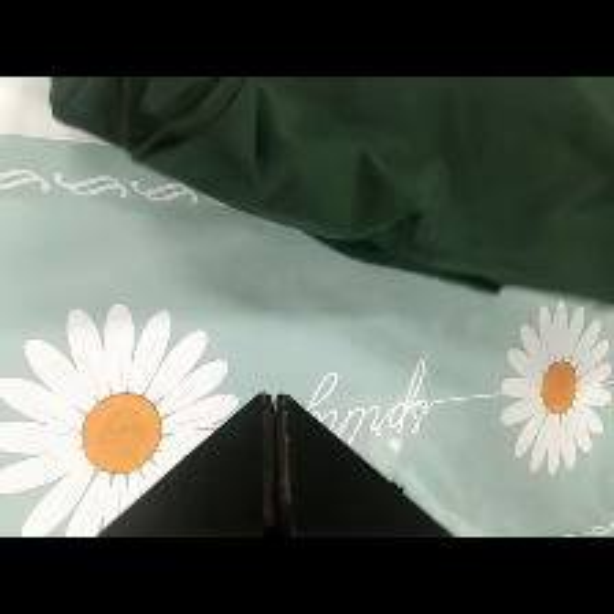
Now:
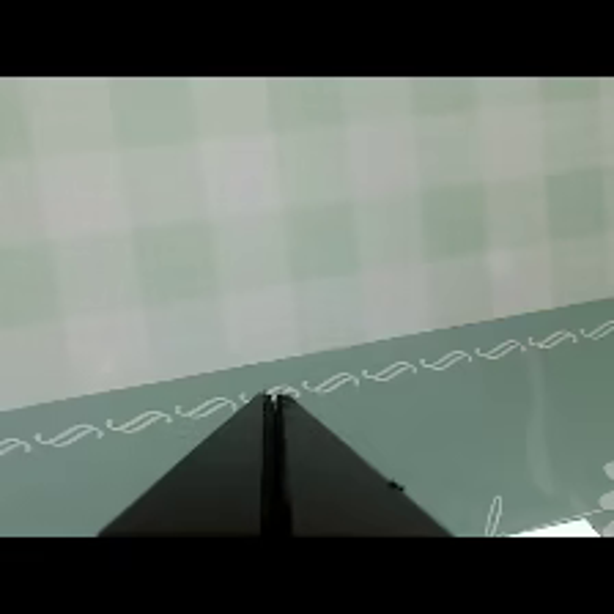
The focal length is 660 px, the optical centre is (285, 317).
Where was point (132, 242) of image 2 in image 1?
out of view
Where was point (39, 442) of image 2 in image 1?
out of view
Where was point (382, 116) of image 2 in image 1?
out of view
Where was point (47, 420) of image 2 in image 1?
out of view
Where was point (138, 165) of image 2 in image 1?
out of view
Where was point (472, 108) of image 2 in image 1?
out of view
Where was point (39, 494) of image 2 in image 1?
out of view
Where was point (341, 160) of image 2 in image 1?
out of view
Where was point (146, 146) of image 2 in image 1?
out of view
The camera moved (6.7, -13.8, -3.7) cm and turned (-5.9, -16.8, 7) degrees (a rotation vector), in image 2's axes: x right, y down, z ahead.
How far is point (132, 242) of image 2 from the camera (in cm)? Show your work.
Same point in image 1: out of view, so can't triangulate
Estimated depth ≈ 32.8 cm
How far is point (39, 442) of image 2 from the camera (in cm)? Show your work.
Same point in image 1: out of view, so can't triangulate
Estimated depth ≈ 32.6 cm
